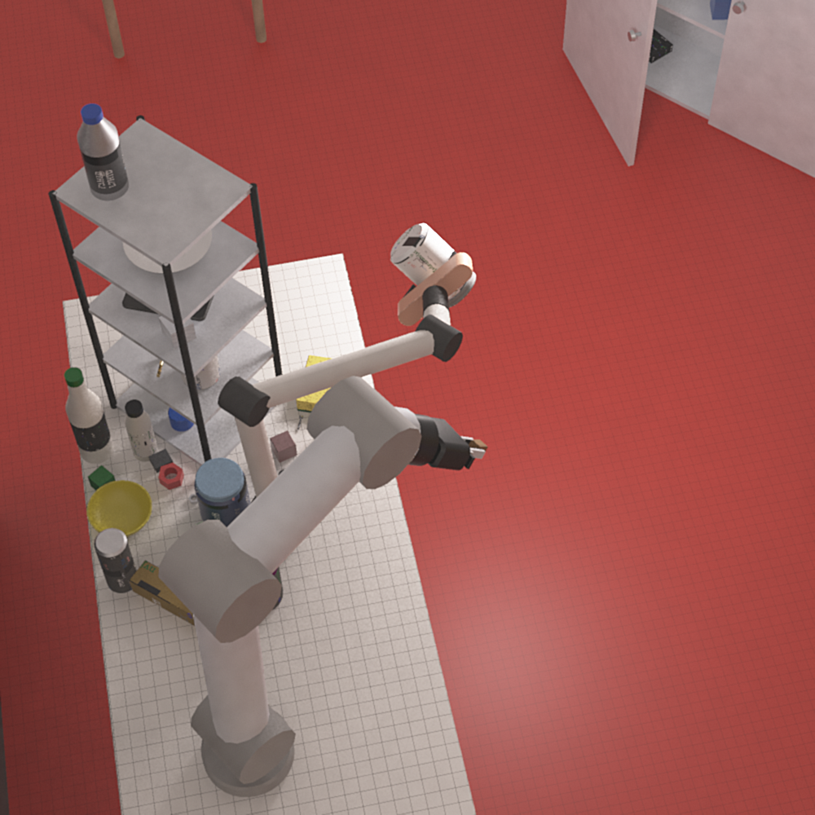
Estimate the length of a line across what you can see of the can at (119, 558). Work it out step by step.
Actual size ≈ 5.0 cm
Endpoints: (101, 565), (131, 555)
Apparent size = √((131 − 101)² + (565 − 555)²) = 32 px
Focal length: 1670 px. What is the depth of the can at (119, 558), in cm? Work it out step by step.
Distance from the camera = focal length × actual size / apparent size = 1670 × 5.0 / 32 = 260.9 cm
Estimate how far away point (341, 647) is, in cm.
272.0
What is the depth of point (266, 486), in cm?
263.8
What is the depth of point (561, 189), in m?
4.154
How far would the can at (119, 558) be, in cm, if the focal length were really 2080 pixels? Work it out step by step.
Distance from the camera = focal length × actual size / apparent size = 2080 × 5.0 / 32 = 325.0 cm
